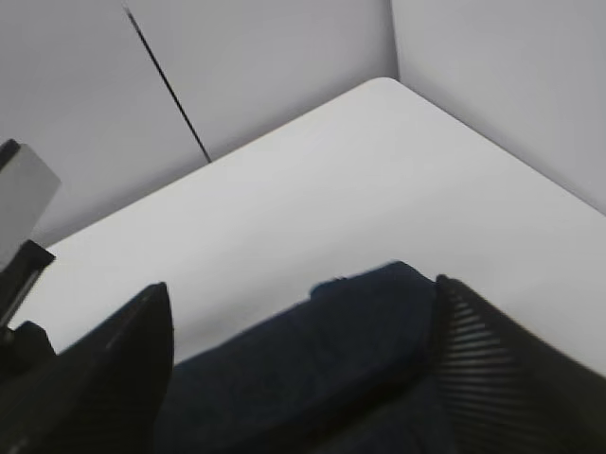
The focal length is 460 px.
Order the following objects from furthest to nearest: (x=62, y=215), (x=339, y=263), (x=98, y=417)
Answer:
1. (x=62, y=215)
2. (x=339, y=263)
3. (x=98, y=417)

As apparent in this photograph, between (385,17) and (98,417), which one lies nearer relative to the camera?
(98,417)

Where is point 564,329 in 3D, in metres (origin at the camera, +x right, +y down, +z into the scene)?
(0.210, 0.097, 0.380)

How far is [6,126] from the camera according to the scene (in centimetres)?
56.4

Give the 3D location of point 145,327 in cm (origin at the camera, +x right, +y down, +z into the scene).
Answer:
(-3.3, 2.5, 9.7)

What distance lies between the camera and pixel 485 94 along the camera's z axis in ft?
1.773

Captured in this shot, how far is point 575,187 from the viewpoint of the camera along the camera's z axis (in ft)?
1.569

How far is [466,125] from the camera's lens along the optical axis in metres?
0.606

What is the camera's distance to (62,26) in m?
0.519

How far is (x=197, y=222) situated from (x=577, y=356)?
16.71 inches

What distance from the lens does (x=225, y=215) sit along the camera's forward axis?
1.910 feet

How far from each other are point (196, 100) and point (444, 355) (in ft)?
1.905

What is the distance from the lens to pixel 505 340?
8.7 cm

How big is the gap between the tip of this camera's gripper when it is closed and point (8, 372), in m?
0.247

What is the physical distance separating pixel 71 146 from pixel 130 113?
8.8 cm

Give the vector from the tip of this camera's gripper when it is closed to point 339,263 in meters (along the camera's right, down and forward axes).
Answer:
(0.037, 0.031, 0.363)

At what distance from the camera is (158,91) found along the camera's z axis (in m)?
0.602

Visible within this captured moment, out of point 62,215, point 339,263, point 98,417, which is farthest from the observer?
point 62,215

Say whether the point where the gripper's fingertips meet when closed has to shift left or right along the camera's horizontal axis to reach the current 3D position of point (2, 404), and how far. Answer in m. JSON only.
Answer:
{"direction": "left", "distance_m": 0.043}

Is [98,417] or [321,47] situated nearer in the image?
[98,417]

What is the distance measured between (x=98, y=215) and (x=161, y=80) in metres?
0.228

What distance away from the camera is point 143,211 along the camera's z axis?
0.636 m

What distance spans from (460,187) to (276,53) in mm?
306

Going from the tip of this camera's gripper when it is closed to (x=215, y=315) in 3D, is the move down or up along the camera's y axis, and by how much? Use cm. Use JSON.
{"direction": "down", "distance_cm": 8.4}

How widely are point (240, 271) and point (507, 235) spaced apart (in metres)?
0.279

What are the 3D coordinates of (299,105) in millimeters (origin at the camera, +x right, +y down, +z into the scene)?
(-8, -157, 698)
